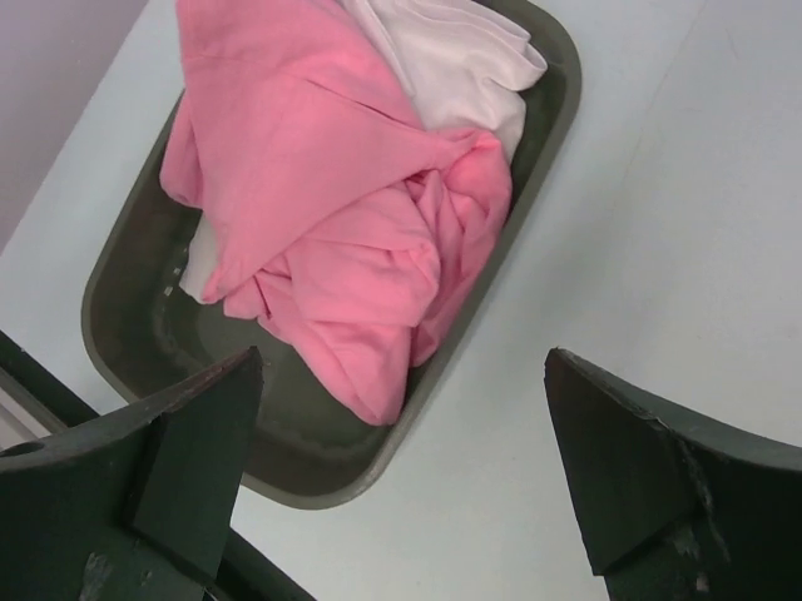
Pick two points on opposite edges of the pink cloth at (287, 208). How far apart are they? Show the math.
Actual span ≈ 20.8 cm
Opposite edges: (219, 299), (391, 71)
Apparent span = √((391 − 219)² + (299 − 71)²) = 286 px
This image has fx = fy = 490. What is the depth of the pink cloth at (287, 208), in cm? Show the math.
Distance = focal length × actual span ÷ apparent span = 490 × 20.8 ÷ 286 = 35.6 cm
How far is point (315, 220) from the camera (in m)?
0.331
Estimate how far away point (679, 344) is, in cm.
31.6
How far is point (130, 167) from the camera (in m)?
0.430
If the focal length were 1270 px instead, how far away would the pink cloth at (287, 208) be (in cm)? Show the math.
Distance = focal length × actual span ÷ apparent span = 1270 × 20.8 ÷ 286 = 92.4 cm
